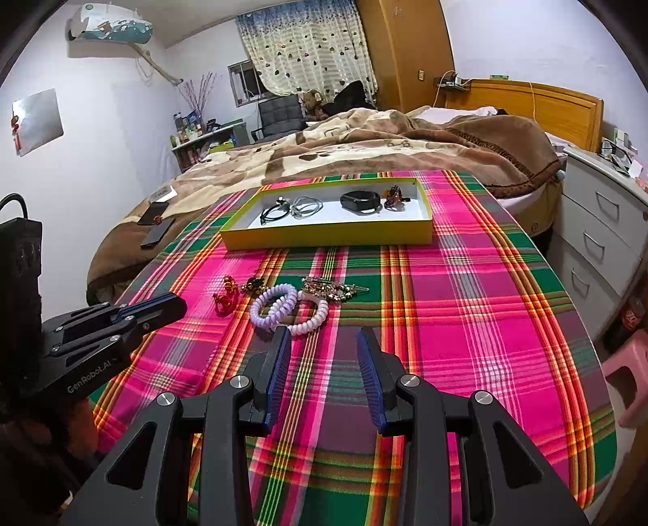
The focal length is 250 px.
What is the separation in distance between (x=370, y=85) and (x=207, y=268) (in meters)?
2.717

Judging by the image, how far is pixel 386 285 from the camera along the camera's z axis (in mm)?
236

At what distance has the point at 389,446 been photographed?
4.81 inches

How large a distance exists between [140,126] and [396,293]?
2.501 metres

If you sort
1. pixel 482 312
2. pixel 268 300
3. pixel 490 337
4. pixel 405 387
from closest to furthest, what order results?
pixel 405 387, pixel 490 337, pixel 482 312, pixel 268 300

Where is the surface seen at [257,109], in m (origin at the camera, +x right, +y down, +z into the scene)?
(-0.720, -1.796, 2.279)

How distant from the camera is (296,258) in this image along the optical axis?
30.0 centimetres

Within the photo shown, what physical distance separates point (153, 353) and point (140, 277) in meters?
0.201

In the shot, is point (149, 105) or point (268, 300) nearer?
point (268, 300)

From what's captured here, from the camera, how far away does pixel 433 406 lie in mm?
64

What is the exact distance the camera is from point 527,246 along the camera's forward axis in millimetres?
235

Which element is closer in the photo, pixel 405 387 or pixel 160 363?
pixel 405 387

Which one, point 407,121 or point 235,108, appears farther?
point 235,108

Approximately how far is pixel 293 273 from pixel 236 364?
0.122m

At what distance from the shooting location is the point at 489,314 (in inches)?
7.14

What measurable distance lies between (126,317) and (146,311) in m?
0.017

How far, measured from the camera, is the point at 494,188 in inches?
22.27

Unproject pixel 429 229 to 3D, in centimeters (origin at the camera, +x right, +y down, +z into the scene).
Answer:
(12.1, -4.7, 26.0)

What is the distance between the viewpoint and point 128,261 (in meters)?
0.581

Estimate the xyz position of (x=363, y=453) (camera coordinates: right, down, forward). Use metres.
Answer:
(0.025, 0.112, 0.122)

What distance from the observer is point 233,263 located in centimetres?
31.8

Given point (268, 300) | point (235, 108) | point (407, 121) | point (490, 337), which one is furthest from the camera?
point (235, 108)

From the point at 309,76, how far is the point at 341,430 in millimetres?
2915
